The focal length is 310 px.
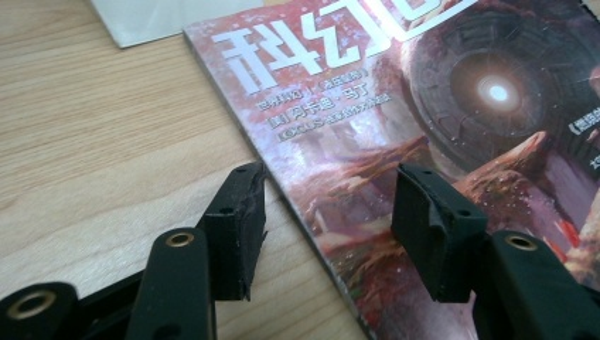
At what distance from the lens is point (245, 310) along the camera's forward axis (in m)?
0.09

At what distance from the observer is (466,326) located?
0.281 ft

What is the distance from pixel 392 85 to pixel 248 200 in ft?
0.33

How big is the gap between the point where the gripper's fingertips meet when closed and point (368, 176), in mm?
20

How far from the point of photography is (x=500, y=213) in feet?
0.40

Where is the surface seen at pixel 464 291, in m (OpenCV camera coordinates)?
(0.038, 0.028, 0.071)

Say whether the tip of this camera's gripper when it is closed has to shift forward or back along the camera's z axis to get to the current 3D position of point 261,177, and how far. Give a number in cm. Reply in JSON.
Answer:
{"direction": "back", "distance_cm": 2.2}

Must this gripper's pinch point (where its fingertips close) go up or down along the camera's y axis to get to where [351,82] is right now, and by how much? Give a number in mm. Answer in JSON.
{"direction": "up", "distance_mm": 48}

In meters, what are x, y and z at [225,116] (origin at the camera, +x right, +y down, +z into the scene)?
(-0.032, -0.023, 0.130)

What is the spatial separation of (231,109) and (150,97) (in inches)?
1.35

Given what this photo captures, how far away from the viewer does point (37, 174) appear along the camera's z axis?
103 mm

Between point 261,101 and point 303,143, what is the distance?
0.088 feet

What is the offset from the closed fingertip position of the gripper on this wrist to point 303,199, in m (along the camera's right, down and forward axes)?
(-0.008, 0.003, -0.001)

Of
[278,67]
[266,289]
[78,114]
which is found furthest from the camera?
[278,67]

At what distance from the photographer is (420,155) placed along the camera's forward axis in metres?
0.13

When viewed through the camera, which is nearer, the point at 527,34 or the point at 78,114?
the point at 78,114

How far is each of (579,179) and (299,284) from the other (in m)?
0.13

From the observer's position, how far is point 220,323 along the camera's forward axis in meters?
0.09

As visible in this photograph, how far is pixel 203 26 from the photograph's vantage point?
152 mm

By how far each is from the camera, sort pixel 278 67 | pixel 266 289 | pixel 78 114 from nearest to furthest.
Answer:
pixel 266 289 → pixel 78 114 → pixel 278 67

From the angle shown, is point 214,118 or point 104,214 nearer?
point 104,214

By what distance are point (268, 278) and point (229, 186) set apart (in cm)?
3.6

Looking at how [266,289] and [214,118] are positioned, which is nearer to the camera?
[266,289]

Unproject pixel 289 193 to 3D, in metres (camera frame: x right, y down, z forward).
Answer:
(-0.004, 0.008, 0.113)

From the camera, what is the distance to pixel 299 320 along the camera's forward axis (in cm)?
9.4

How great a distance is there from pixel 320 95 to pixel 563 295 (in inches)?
4.28

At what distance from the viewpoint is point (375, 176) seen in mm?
122
